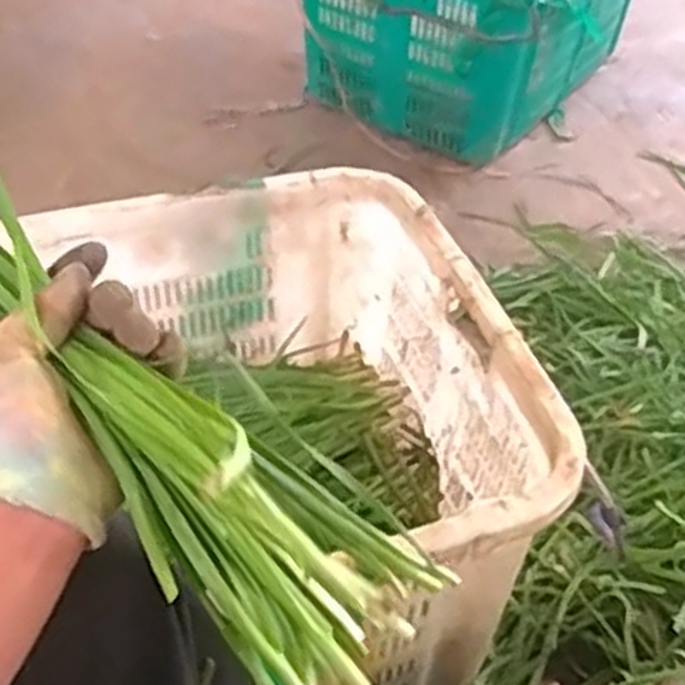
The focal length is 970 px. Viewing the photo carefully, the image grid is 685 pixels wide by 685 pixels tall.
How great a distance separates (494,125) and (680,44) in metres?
0.768

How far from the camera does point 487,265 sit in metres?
1.491

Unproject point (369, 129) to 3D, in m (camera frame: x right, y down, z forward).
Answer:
(0.049, -0.390, 1.763)

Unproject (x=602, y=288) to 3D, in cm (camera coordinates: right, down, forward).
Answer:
(38.6, -8.0, 142.4)

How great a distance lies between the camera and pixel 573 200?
1.642 m

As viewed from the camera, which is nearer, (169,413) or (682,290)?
(169,413)

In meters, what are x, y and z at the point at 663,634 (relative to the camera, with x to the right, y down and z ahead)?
(0.321, 0.292, 0.980)

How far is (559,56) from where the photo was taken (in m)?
1.704

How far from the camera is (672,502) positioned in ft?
3.415

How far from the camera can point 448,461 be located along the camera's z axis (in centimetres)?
102.9

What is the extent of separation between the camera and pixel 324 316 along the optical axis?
114.7 centimetres

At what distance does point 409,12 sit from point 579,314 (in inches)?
23.04

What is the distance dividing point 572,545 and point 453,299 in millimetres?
301

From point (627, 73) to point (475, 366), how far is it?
1318mm

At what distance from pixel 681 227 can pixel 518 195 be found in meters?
0.280

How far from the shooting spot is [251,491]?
41.4cm

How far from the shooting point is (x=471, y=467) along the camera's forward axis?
970mm

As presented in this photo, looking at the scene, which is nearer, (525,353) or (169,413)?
(169,413)

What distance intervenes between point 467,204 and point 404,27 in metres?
0.314

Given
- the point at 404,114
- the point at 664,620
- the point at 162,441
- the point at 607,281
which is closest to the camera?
the point at 162,441

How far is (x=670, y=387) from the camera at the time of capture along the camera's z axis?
3.808 ft

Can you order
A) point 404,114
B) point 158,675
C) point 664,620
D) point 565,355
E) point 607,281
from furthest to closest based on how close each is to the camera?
point 404,114
point 607,281
point 565,355
point 664,620
point 158,675

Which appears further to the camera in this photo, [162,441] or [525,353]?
[525,353]
